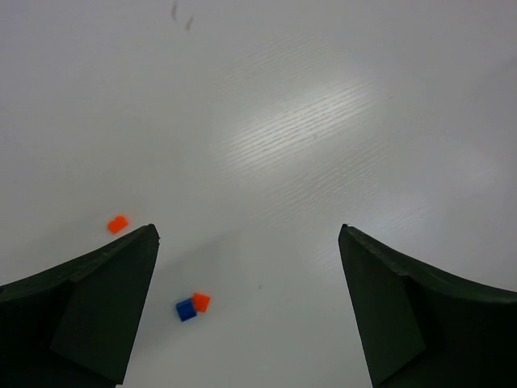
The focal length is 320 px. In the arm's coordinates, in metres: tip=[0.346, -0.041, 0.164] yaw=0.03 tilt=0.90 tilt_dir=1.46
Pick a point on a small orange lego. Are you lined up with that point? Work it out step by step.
Small orange lego: at (117, 224)
Going straight down, the gripper lands at: (224, 217)
Offset right in the picture ≈ -0.096 m
Offset up in the picture ≈ -0.004 m
Picture right, in the arm's axes = (cos(yaw), sin(yaw)) = (cos(0.03), sin(0.03)) = (1.000, 0.030)
Picture up, in the arm's axes = (-sin(yaw), cos(yaw)) = (-0.030, 1.000)
Move = offset right · picture right + offset up · picture up = -0.096 · (1.000, 0.030) + (-0.004) · (-0.030, 1.000) = (-0.096, -0.007) m
New position = tip + move = (0.346, -0.041) + (-0.096, -0.007) = (0.250, -0.048) m
Length of the move = √((-0.096)² + (-0.007)²) = 0.096 m
Lined up (within 0.02 m)? 0.096 ≥ 0.02, so no
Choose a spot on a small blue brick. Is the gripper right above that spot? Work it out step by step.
Small blue brick: at (186, 309)
Going straight down, the gripper lands at: (224, 217)
Offset right in the picture ≈ -0.038 m
Offset up in the picture ≈ -0.085 m
Picture right, in the arm's axes = (cos(yaw), sin(yaw)) = (cos(0.03), sin(0.03)) = (1.000, 0.030)
Picture up, in the arm's axes = (-sin(yaw), cos(yaw)) = (-0.030, 1.000)
Move = offset right · picture right + offset up · picture up = -0.038 · (1.000, 0.030) + (-0.085) · (-0.030, 1.000) = (-0.035, -0.086) m
New position = tip + move = (0.346, -0.041) + (-0.035, -0.086) = (0.311, -0.127) m
Length of the move = √((-0.035)² + (-0.086)²) = 0.093 m
Lined up (within 0.02 m)? 0.093 ≥ 0.02, so no
